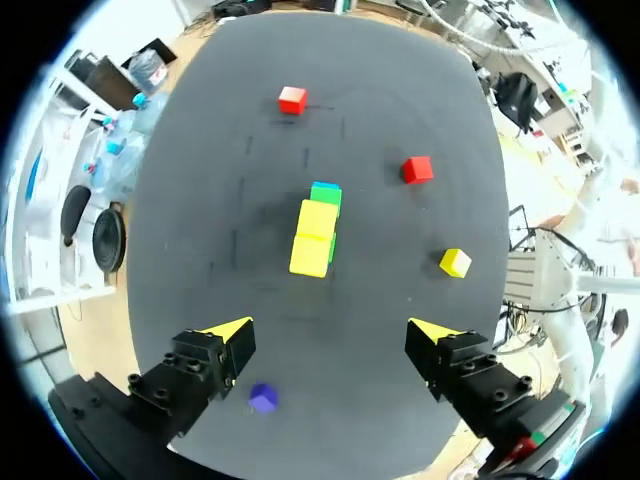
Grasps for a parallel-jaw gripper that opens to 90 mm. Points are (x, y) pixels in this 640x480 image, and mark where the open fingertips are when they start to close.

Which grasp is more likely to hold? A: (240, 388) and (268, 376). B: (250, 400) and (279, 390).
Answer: B

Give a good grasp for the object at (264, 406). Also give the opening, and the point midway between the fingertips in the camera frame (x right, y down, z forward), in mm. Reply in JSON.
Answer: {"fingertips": [[251, 380], [275, 408]], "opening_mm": 63, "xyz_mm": [-97, 223, 241]}

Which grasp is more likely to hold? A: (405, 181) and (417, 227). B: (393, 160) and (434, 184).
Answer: B

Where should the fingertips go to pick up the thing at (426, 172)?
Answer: [[403, 158], [425, 188]]

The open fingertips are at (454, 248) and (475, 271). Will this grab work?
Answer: No

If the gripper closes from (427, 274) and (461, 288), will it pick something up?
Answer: No

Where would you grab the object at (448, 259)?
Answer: [[436, 283], [460, 240]]

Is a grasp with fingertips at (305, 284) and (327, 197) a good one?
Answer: Yes

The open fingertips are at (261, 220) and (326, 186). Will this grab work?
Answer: No

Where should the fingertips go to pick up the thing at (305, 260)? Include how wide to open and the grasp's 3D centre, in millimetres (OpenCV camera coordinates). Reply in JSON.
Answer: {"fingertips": [[286, 235], [340, 245]], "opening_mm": 53, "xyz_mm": [-16, -4, 204]}

